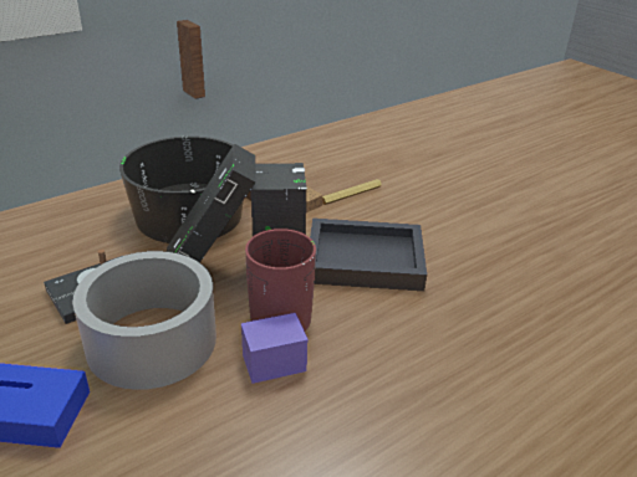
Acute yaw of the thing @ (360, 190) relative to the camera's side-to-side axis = 34°
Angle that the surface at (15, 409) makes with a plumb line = 90°
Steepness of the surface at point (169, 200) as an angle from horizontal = 84°
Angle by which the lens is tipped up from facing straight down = 56°
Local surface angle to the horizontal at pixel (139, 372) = 90°
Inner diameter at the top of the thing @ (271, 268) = 2 inches
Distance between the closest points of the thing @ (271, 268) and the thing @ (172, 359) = 1 inch
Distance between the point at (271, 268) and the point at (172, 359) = 3 inches
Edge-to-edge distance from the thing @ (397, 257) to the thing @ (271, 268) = 1 inch
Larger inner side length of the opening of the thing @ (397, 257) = 3 inches
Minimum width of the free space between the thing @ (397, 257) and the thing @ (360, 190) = 2 inches
